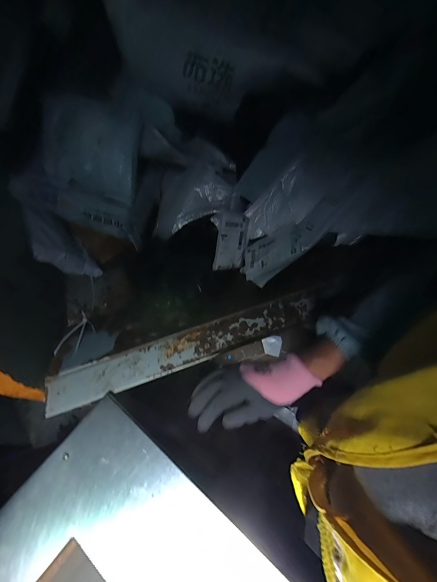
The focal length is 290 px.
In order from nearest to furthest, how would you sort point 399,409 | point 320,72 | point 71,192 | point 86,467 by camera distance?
point 399,409 → point 86,467 → point 320,72 → point 71,192

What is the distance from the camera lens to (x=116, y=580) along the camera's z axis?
383 millimetres

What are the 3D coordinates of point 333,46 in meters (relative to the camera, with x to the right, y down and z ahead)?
(0.197, -0.418, 0.496)

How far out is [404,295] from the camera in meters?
0.33

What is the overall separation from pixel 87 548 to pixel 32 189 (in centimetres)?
67.2

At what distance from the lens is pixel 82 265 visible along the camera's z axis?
69.8cm

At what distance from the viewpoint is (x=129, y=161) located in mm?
590

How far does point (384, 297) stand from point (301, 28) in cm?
48.2

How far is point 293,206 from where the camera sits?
64.0 centimetres

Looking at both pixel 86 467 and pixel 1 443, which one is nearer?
pixel 86 467

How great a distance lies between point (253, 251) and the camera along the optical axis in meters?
0.66

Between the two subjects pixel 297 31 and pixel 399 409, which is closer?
pixel 399 409

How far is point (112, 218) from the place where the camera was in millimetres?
634

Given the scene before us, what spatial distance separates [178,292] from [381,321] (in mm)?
391

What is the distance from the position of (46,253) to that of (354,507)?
67.4cm

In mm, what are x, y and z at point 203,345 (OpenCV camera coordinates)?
(-28, 99, 531)

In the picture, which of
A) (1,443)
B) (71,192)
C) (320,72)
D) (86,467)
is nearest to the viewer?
(86,467)

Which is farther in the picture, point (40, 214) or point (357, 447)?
point (40, 214)

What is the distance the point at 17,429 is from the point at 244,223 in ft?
5.49

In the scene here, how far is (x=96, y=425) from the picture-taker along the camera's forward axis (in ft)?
1.53

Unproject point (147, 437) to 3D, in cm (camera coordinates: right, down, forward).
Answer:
(-11.1, 22.8, 45.2)

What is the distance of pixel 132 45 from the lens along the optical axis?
51.4 cm

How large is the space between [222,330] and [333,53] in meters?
0.52
